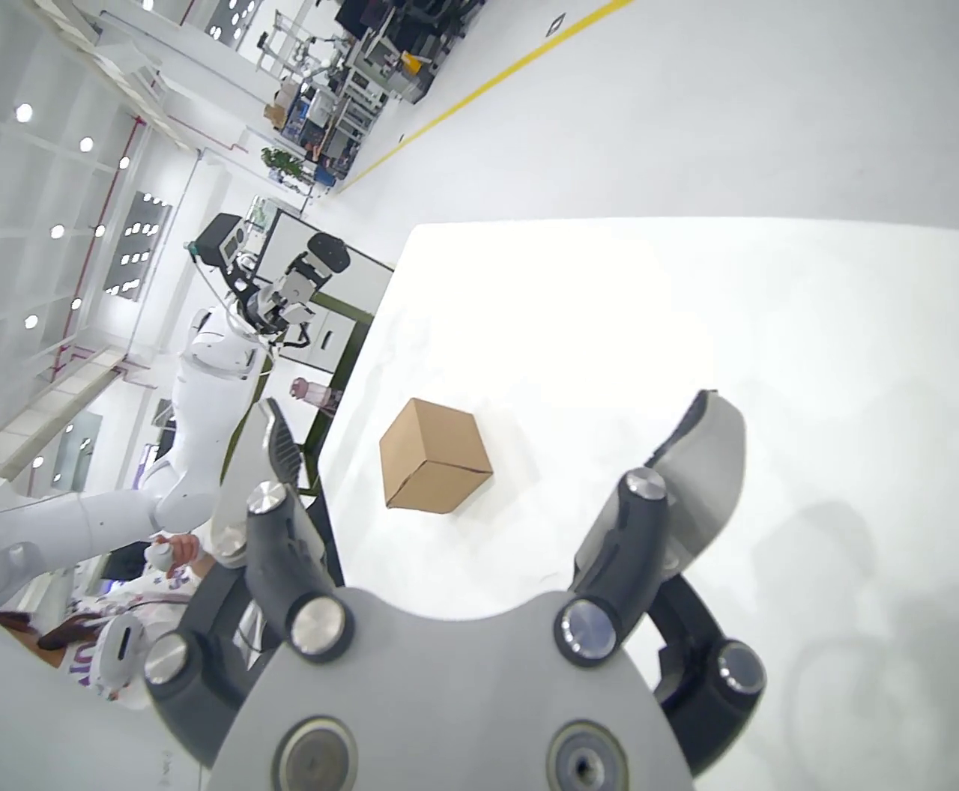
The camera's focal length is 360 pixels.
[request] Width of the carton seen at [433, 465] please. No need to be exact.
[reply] 123mm
